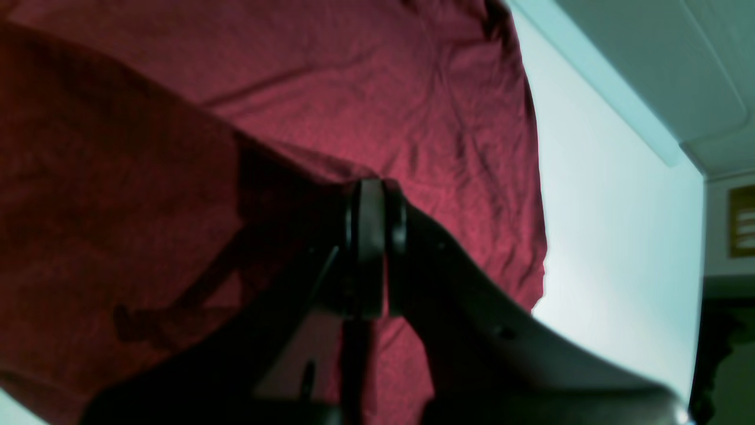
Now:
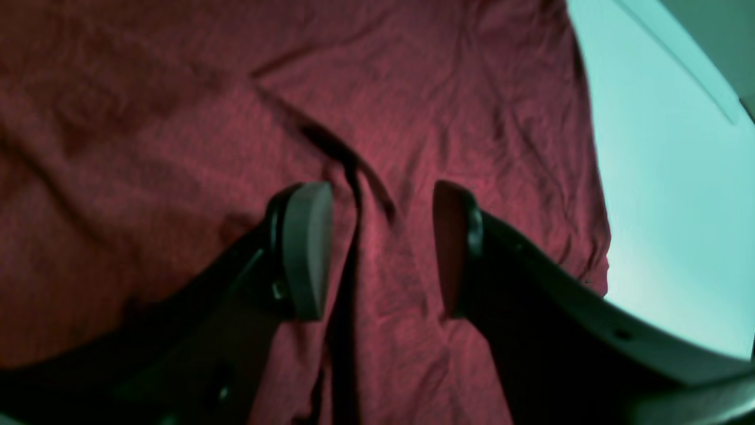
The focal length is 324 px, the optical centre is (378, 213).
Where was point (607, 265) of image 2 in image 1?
[544, 272]
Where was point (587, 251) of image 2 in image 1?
[528, 258]
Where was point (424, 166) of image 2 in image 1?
[396, 173]
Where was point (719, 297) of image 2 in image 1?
[641, 311]
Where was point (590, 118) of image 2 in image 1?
[537, 149]
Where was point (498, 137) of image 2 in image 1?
[459, 156]
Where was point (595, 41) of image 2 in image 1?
[546, 87]
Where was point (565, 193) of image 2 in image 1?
[512, 208]
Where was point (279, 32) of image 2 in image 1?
[286, 53]
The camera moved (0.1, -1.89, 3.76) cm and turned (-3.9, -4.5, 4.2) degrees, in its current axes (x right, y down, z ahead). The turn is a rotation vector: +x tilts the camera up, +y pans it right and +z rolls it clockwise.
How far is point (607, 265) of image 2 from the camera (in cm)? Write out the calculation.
In image 1: (544, 272)
Lens distortion: small
With the camera's turn undone = (544, 272) rotated by (3.9, 4.5, -4.2) degrees = (579, 238)
Shift in x = 579 − 607 = -28 px
Pixels from centre = 579 − 378 = 201 px
Depth = (focal length × move right − pixels from centre × move ahead) ÷ shift = (324 × 0.1 − 201 × 3.76) ÷ (-28) = (32.4 − 755.76) ÷ (-28) = -723.36 ÷ (-28) = 25.8 cm
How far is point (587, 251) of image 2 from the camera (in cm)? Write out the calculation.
In image 1: (528, 258)
Lens distortion: small
With the camera's turn undone = (528, 258) rotated by (3.9, 4.5, -4.2) degrees = (561, 225)
Shift in x = 561 − 587 = -26 px
Pixels from centre = 561 − 378 = 183 px
Depth = (focal length × move right − pixels from centre × move ahead) ÷ shift = (324 × 0.1 − 183 × 3.76) ÷ (-26) = (32.4 − 688.08) ÷ (-26) = -655.68 ÷ (-26) = 25.2 cm
